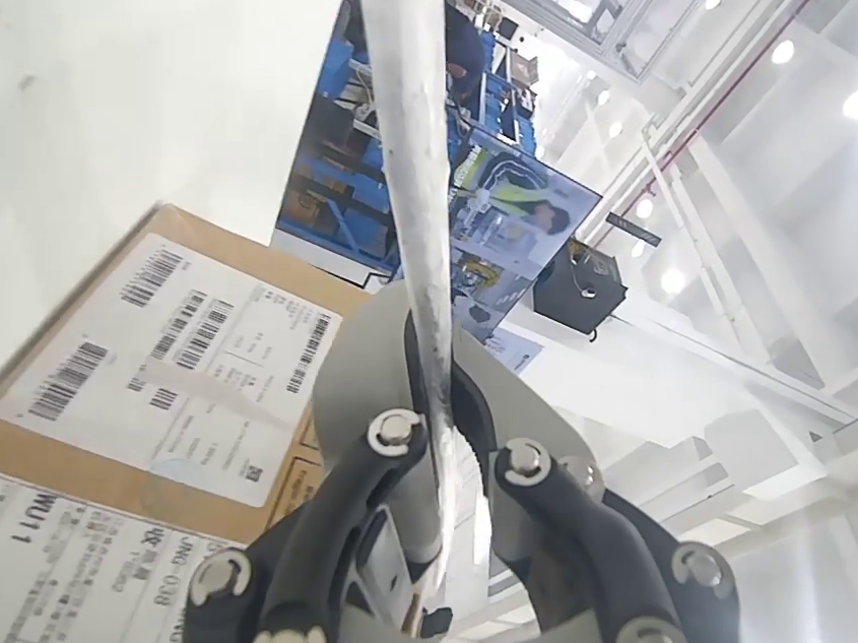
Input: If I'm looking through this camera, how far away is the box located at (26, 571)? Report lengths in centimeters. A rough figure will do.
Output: 14 cm
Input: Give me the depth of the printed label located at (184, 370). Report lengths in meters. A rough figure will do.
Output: 0.19 m
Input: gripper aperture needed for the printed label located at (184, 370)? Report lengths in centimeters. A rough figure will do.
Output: 9 cm
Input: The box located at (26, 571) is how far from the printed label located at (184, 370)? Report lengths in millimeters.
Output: 82 mm
